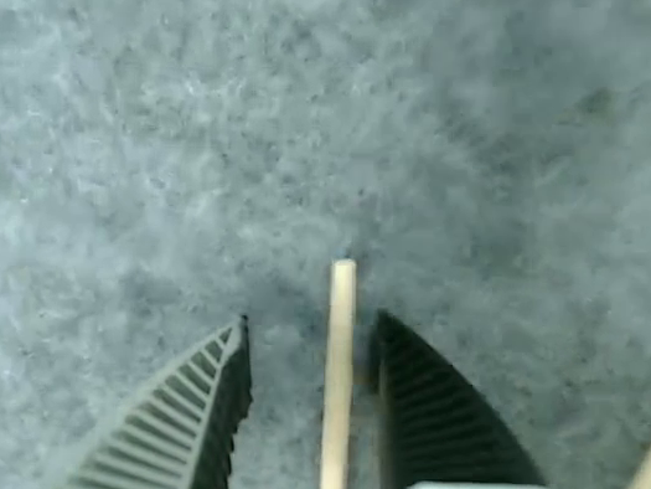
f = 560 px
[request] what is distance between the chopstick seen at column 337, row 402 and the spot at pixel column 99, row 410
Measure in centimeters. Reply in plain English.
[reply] About 6 cm, straight-line.
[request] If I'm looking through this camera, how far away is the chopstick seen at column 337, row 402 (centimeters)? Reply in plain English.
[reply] Depth: 14 cm.
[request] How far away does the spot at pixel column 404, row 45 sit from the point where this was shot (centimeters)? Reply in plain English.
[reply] 12 cm.
